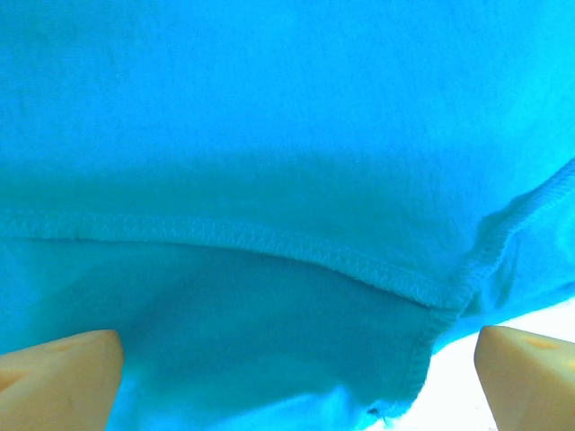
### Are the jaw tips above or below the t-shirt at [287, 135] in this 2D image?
The jaw tips appear below the t-shirt at [287, 135] in the 2D image.

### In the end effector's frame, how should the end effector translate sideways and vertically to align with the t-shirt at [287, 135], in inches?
The gripper should go 0.1 in left and 1.9 in up.

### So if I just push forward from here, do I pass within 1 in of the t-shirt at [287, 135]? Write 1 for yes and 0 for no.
0

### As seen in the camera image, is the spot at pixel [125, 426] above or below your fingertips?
In the camera image, the spot at pixel [125, 426] is below the fingertips.

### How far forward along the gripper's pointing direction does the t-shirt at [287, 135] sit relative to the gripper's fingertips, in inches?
Around 1.3 in to go.

